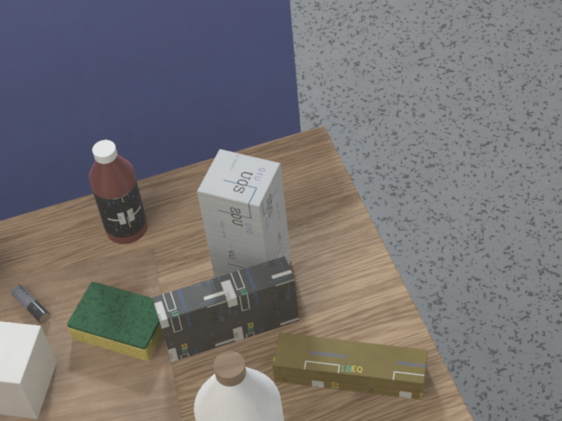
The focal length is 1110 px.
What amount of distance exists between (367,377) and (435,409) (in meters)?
0.095

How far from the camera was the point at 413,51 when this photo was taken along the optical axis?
2.872 m

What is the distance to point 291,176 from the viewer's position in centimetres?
161.2

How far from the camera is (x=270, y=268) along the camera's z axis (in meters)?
1.389

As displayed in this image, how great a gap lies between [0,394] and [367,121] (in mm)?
1549

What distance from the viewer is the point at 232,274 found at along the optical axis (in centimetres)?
138.7

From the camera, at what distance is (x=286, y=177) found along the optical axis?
161.1cm

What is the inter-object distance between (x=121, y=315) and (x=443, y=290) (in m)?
1.109

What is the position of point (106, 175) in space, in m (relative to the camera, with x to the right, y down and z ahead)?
(-0.229, -0.046, 1.457)

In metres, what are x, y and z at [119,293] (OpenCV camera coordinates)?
(-0.211, 0.109, 1.457)

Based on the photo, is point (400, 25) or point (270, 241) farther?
point (400, 25)

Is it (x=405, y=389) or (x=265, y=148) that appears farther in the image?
(x=265, y=148)

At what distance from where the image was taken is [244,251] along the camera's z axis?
140.6cm

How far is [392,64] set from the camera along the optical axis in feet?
9.344

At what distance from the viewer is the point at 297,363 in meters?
1.365

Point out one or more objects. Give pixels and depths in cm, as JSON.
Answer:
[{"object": "box", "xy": [350, 365], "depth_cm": 135.7}]

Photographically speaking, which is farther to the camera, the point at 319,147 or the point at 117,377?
the point at 319,147

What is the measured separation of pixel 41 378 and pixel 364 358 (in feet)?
1.320
